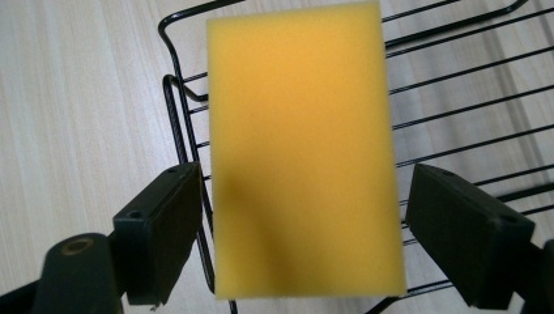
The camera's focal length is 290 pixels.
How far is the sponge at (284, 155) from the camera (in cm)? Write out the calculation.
Physical size ≈ 6.6 cm
Endpoints: (211, 162), (392, 147)
Apparent size = √((392 − 211)² + (162 − 147)²) = 182 px
Depth = focal length × physical size ÷ apparent size = 290 × 6.6 ÷ 182 = 10.5 cm
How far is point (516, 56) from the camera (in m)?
0.163
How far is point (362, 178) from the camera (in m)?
0.101
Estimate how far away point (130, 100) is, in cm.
18.7
